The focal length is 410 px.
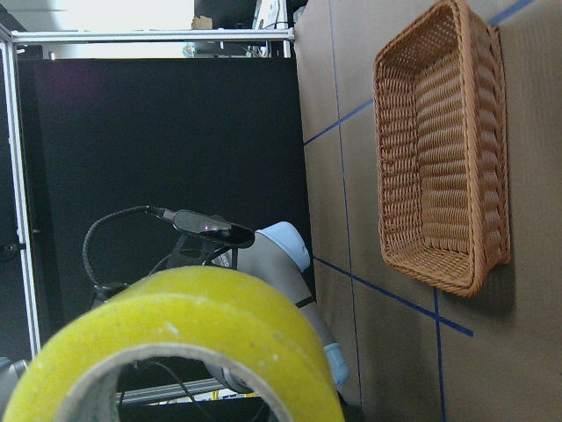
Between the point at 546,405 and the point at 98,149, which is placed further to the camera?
the point at 98,149

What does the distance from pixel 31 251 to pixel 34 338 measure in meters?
0.27

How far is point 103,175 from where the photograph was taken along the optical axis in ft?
4.42

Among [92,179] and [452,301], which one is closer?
[452,301]

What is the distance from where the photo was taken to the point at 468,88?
43.0cm

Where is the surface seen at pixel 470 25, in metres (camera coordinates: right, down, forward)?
(0.199, -0.195, 0.429)

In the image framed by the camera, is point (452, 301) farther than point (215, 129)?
No

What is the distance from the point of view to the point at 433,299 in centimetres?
66.2

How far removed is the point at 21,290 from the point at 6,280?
53 millimetres

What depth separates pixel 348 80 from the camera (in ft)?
3.13

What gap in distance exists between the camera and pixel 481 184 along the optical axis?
0.44 m

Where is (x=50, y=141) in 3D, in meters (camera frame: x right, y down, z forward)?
(-0.751, -0.222, 1.315)

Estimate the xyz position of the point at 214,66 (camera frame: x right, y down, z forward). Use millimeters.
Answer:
(-234, -497, 1411)

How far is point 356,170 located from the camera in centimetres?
94.6

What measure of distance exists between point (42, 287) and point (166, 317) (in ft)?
4.50

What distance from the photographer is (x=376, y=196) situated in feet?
2.79

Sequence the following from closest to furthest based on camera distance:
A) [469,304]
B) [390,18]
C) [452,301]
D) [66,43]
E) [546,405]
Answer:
[546,405] → [469,304] → [452,301] → [390,18] → [66,43]

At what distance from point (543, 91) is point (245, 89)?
113.5 cm

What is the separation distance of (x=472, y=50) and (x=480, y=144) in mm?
100

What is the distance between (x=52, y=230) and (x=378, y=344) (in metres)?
1.07

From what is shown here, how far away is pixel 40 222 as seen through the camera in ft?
4.30

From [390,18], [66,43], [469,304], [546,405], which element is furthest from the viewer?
[66,43]

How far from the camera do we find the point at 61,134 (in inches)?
52.00
